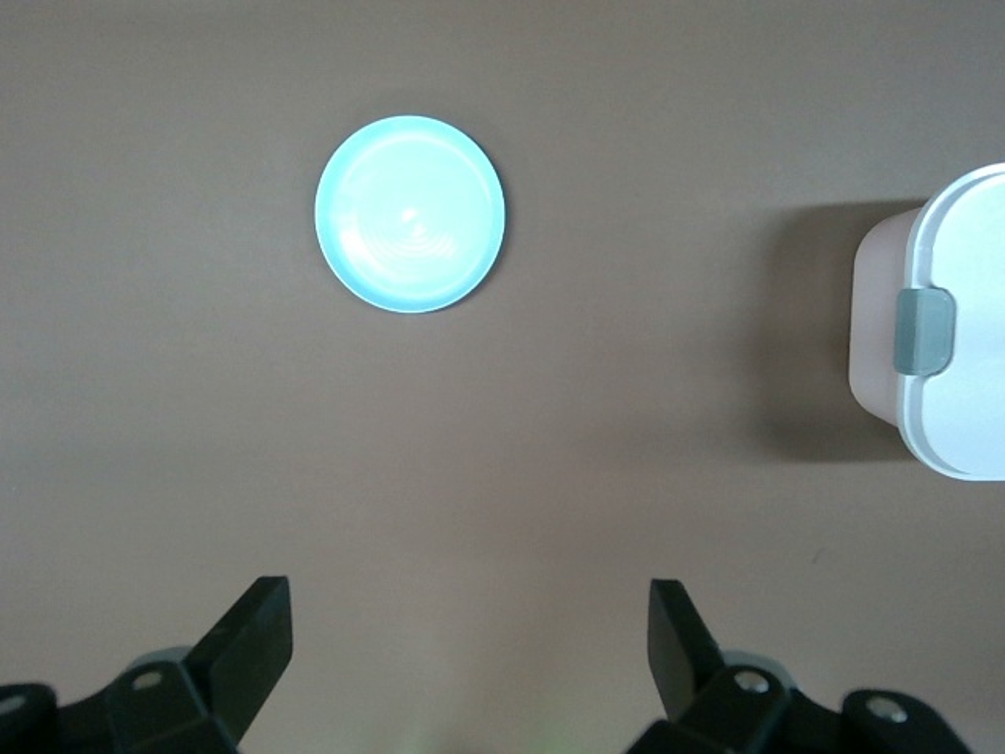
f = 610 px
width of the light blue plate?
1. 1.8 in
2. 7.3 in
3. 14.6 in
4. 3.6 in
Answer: 2
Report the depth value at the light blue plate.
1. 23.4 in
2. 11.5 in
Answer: 1
